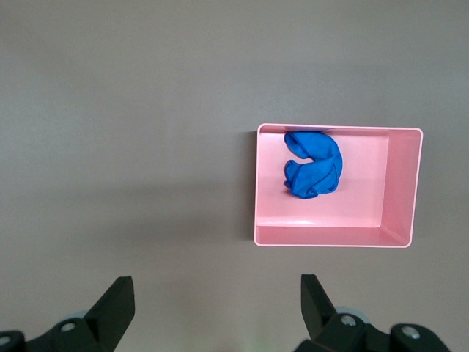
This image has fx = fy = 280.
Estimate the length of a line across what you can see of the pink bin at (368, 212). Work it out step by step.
Real size ≈ 33.4 cm
Opposite edges: (256, 184), (416, 189)
Size in the image = √((416 − 256)² + (189 − 184)²) = 160 px
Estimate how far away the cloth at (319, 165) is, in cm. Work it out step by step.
Real size ≈ 12.2 cm
Opposite edges: (286, 165), (341, 165)
Size in the image = 341 − 286 = 55 px
Distance from the camera = focal length × real size ÷ size in the image = 280 × 12.2 ÷ 55 = 62.1 cm
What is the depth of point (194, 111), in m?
0.635
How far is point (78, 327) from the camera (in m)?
0.104
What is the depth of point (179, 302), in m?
0.696
